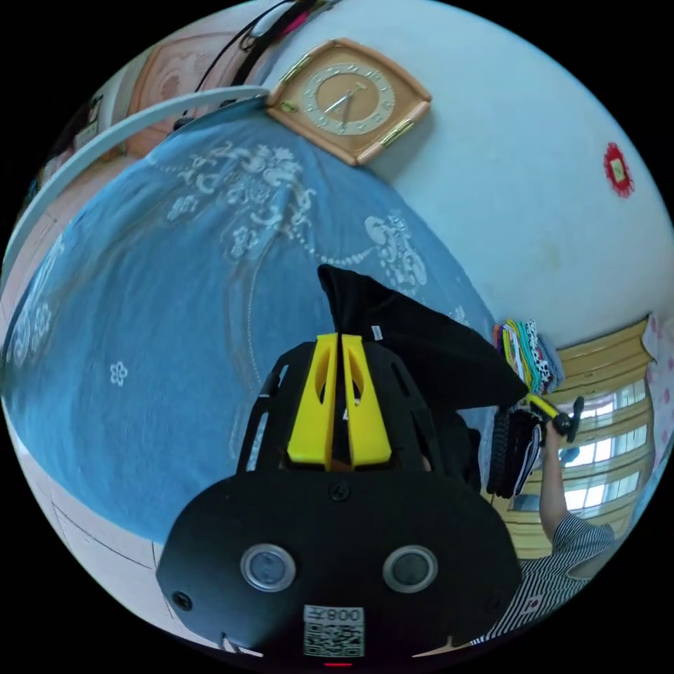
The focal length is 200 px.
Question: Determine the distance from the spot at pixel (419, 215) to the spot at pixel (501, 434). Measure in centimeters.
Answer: 119.4

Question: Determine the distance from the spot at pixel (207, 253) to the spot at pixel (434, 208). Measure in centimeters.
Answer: 92.1

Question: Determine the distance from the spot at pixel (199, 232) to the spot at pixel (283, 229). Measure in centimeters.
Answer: 15.8

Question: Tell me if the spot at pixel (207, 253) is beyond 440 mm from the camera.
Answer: no

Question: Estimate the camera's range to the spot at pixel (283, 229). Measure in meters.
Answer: 0.336

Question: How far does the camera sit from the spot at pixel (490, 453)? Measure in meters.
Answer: 0.774

